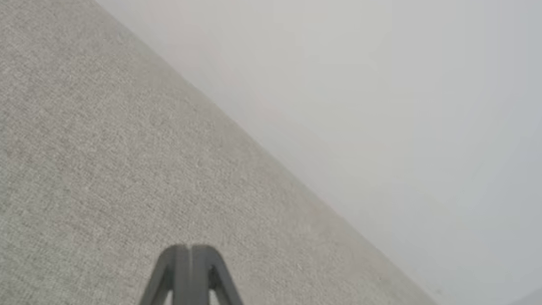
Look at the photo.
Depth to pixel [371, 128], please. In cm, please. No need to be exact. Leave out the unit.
68
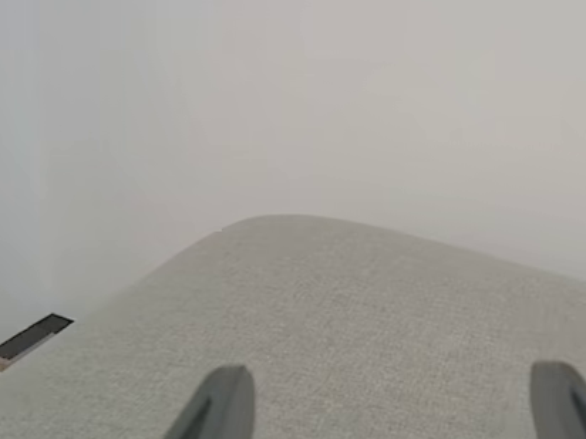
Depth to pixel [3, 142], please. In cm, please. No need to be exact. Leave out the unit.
89
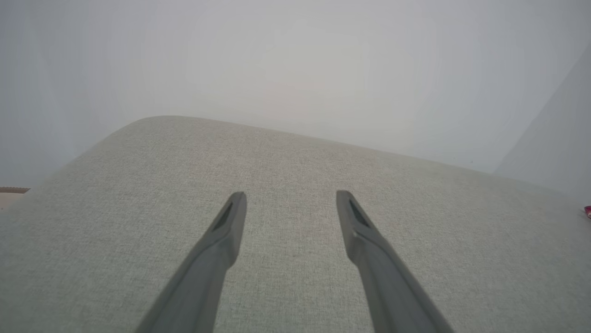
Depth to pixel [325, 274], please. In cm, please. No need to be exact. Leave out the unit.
21
